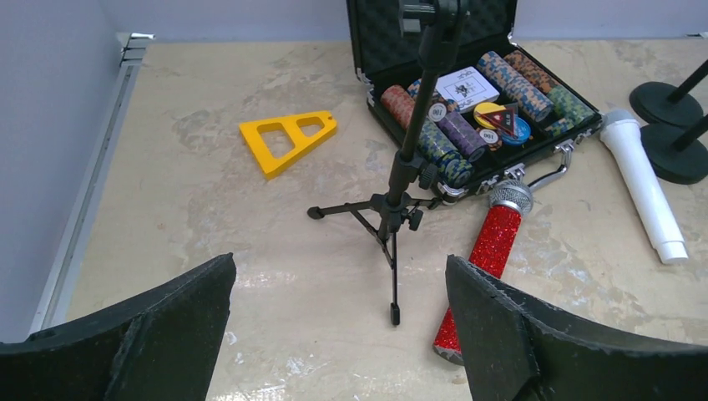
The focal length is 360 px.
Estimate depth: the spot at (627,98). Use mm. 611 millimetres.
What's the camera depth reading for the spot at (634,258) in mm? 444 millimetres.
How far is the spot at (644,38) from me, looking through this camera in mm? 730 millimetres.
Does the spot at (629,257) fall at a range of less than 190 millimetres from the camera? Nope.
